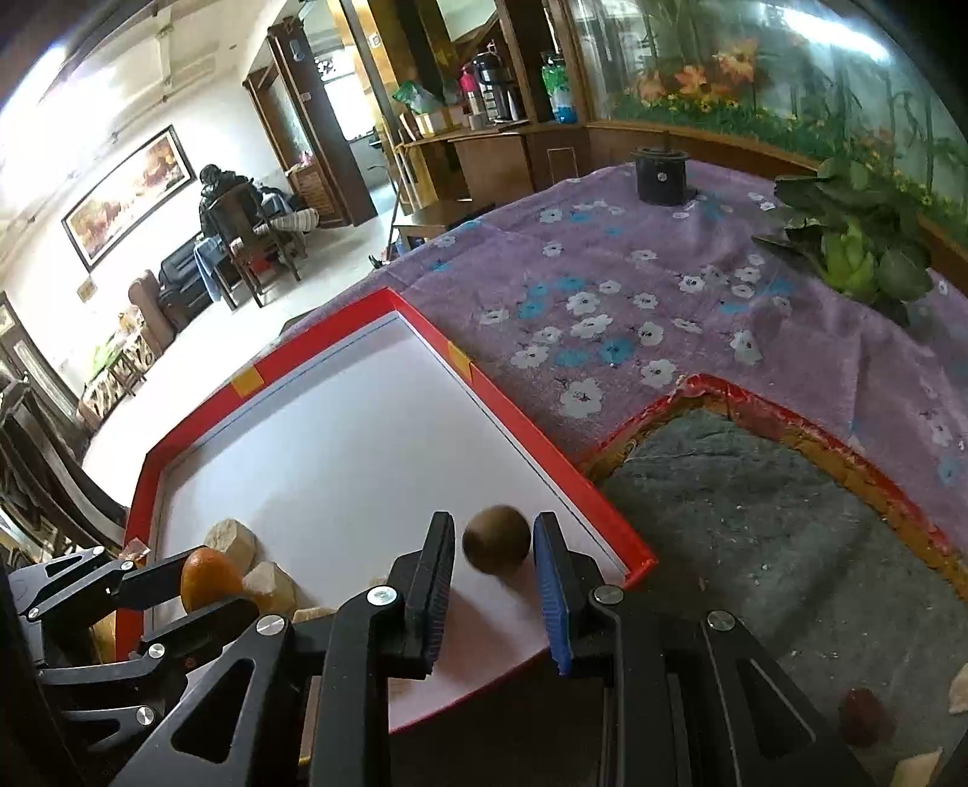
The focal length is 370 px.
Q: Using the camera axes x right, y down, z forward, what are the x, y, z coordinates of the brown kiwi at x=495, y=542 in cm?
A: 0.2, 3.6, 11.8
Q: Give the pale beige fruit chunk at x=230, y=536's coordinates in the camera frame, in cm, with axes x right, y down, z forward.
A: -12.9, 5.3, 14.9
